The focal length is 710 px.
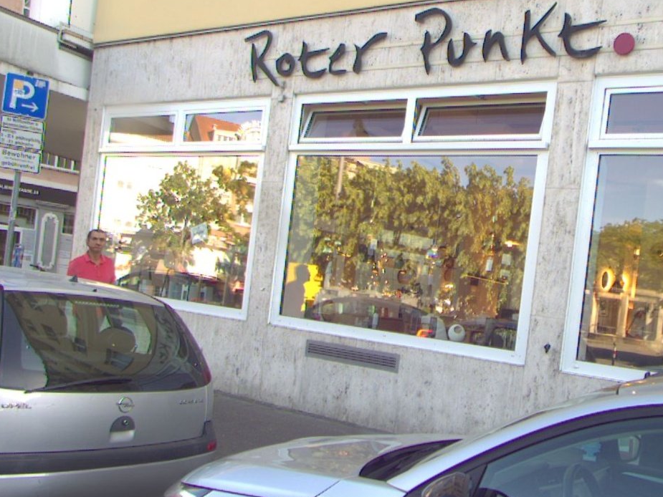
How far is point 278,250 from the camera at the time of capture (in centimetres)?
847

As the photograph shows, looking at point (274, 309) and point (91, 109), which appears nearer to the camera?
point (274, 309)

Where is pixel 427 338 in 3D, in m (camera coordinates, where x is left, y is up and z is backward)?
(-1.03, -0.93, -7.46)

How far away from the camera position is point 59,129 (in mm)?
13692

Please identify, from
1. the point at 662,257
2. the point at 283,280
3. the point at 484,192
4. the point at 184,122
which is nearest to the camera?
the point at 283,280

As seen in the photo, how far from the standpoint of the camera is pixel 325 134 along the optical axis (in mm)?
8916

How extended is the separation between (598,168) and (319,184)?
374 cm

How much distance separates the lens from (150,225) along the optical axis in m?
11.6

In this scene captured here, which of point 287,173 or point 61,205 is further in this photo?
point 61,205

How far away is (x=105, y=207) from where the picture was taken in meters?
10.9

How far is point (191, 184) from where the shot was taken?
12.1 meters

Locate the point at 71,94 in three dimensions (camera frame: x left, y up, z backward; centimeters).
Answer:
(362, 206, -1097)

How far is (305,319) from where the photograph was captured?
27.6 feet

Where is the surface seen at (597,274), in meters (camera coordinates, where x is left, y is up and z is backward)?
(-2.58, -0.23, -6.58)

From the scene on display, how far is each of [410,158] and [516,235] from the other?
16.5 metres

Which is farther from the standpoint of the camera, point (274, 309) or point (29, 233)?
point (29, 233)

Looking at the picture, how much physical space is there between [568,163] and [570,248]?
758mm

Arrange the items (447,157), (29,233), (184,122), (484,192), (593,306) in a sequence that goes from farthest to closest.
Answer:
(29,233)
(484,192)
(184,122)
(447,157)
(593,306)

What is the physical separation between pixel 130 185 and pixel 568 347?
737cm

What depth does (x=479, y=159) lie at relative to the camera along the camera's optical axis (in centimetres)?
722

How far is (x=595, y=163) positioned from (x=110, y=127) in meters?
7.16

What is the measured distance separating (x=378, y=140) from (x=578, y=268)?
2.67 m

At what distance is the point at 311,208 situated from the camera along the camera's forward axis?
878cm
